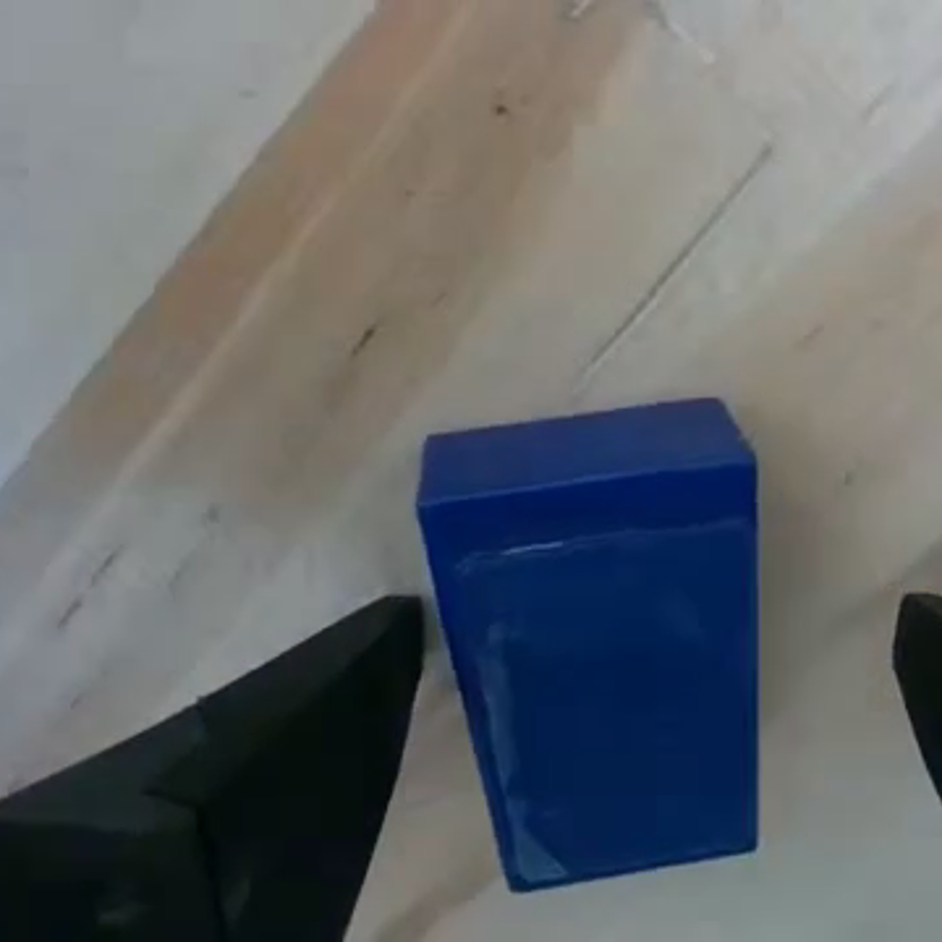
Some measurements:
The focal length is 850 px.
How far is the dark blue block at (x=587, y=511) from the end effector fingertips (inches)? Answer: 1.1 in.
